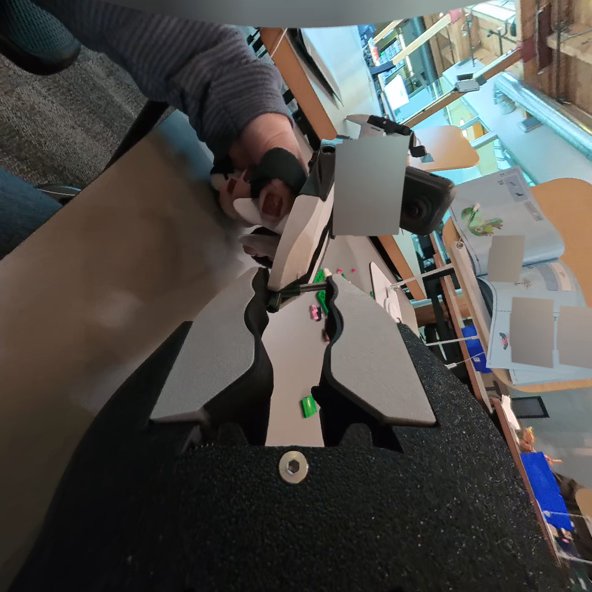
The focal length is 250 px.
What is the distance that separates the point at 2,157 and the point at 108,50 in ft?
2.695

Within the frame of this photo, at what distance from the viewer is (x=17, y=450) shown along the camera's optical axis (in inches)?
3.69

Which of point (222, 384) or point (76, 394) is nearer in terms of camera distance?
point (222, 384)

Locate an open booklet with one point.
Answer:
(528, 272)

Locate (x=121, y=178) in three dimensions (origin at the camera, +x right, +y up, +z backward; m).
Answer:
(-0.111, 0.075, -0.158)

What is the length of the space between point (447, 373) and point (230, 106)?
0.204 m

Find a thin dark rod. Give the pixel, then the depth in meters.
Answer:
[307,288], 0.131 meters

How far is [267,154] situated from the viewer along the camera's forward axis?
14.7 centimetres

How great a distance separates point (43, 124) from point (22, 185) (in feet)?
2.772

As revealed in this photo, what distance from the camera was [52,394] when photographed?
0.105 metres

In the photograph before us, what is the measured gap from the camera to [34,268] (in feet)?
0.370

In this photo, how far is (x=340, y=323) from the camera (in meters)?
0.092

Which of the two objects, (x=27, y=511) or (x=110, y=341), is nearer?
(x=27, y=511)

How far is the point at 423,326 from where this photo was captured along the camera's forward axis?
301.5 centimetres

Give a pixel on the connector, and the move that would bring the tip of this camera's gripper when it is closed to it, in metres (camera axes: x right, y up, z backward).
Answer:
(274, 301), offset (-0.011, -0.013, 0.021)

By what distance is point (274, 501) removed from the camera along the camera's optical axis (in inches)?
1.76

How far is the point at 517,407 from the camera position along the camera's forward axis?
2.055 m

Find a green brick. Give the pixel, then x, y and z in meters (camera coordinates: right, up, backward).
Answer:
(308, 406), at (0.012, -0.102, -0.230)

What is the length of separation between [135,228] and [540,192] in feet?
2.049

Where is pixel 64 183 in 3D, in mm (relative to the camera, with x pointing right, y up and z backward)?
(-690, 334, -740)
